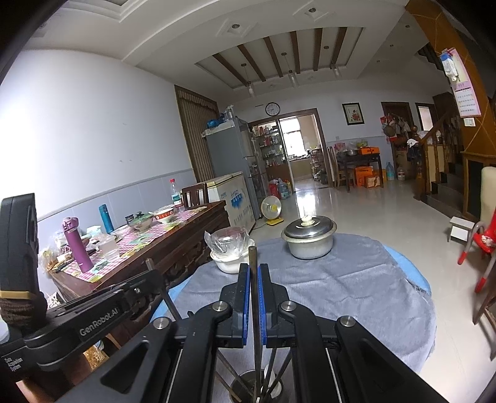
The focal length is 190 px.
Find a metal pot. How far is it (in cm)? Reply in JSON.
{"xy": [309, 235], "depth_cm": 65.1}
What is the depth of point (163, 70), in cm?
186.0
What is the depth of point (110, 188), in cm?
134.2
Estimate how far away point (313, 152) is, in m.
4.659
